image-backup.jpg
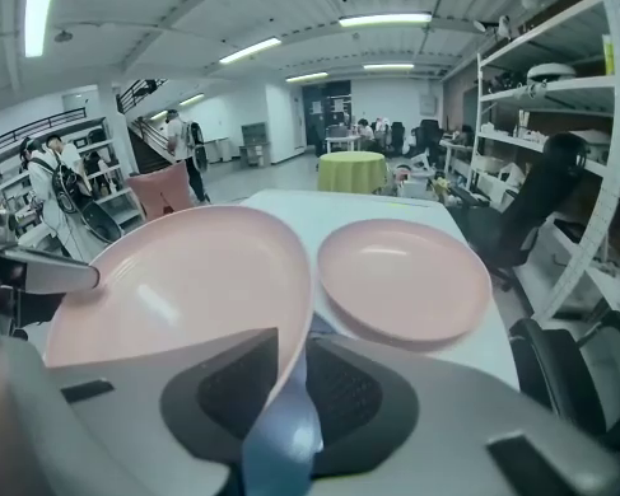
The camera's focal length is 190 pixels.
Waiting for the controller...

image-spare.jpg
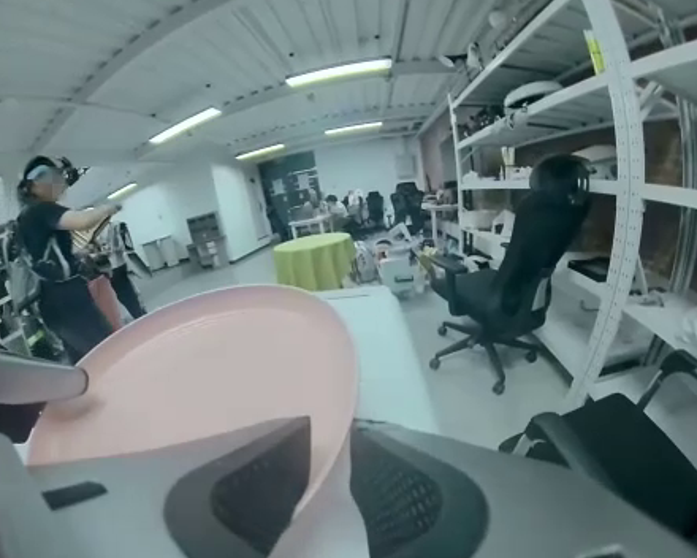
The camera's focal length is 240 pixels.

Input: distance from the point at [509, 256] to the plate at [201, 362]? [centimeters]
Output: 108cm
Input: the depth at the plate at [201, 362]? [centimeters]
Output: 17cm
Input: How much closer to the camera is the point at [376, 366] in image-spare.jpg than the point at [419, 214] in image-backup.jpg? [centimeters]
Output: 17cm
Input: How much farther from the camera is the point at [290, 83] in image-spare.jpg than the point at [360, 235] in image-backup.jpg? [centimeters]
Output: 208cm
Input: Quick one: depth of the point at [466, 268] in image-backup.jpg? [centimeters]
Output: 27cm
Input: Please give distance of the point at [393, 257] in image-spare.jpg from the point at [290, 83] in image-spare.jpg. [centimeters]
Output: 245cm
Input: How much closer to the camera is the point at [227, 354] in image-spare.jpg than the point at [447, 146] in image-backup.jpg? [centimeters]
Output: 275cm
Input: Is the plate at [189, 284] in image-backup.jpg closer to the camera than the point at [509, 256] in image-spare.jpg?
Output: Yes
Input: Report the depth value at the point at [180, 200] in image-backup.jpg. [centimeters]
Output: 182cm
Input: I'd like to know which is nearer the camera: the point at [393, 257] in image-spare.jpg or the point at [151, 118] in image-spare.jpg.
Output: The point at [393, 257] in image-spare.jpg
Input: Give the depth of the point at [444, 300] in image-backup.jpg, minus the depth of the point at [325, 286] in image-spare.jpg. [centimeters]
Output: -141cm
